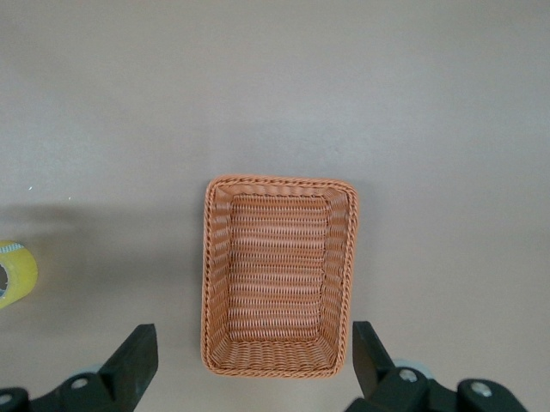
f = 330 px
Operator: Is it true that the tape is anywhere but the right half of the image?
Robot: Yes.
Operator: For the longest reach from an image edge to the tape, should the arm enter from the right or left edge?
Robot: Right.
